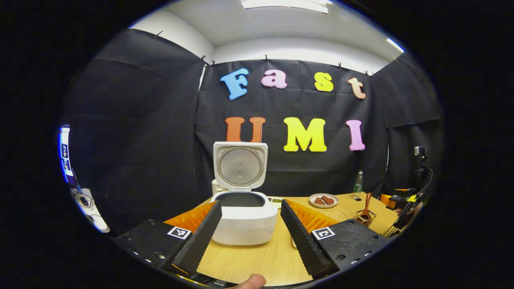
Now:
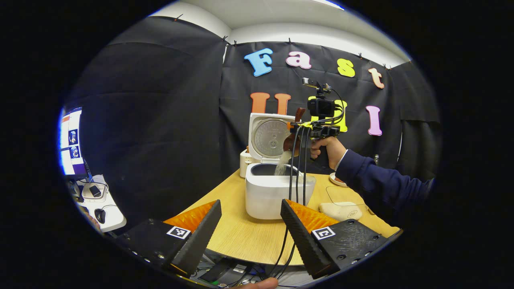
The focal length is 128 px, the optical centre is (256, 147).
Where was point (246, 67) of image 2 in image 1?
[222, 90]
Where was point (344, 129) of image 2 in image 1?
[323, 148]
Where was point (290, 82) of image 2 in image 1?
[265, 104]
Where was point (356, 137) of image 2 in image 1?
[337, 155]
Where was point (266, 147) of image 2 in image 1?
[233, 176]
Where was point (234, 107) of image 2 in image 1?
[209, 133]
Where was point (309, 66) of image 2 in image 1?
[285, 84]
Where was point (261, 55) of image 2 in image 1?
[237, 76]
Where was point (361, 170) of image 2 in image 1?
moved
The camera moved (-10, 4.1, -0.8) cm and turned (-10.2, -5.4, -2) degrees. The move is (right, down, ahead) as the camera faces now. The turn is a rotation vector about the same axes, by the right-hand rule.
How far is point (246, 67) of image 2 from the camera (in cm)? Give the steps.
Match in image 1: (222, 90)
Lens distortion: too large to triangulate
Estimated depth: about 90.3 cm
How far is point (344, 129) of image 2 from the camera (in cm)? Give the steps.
Match in image 1: (323, 148)
Lens distortion: too large to triangulate
Estimated depth: about 83.4 cm
